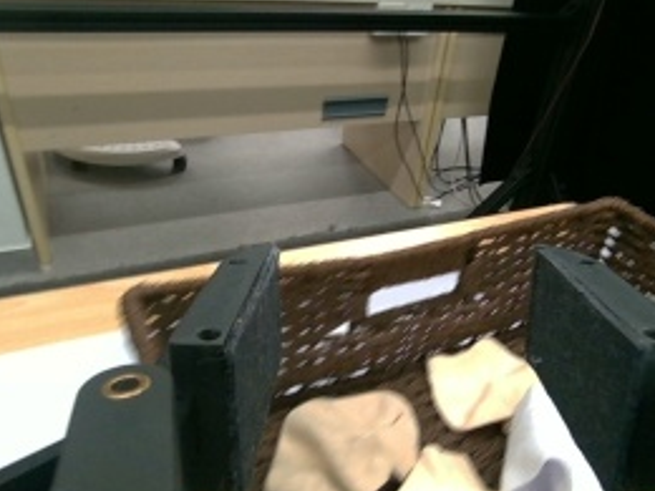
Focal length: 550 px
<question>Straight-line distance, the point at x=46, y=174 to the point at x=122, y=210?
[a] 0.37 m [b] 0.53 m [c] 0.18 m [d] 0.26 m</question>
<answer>[a] 0.37 m</answer>
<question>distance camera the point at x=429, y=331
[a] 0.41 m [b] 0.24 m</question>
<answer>[a] 0.41 m</answer>
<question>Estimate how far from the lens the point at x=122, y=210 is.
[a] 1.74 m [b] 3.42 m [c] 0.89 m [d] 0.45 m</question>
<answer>[a] 1.74 m</answer>
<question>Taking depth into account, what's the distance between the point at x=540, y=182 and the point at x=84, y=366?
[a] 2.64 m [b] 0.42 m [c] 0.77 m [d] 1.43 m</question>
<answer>[d] 1.43 m</answer>
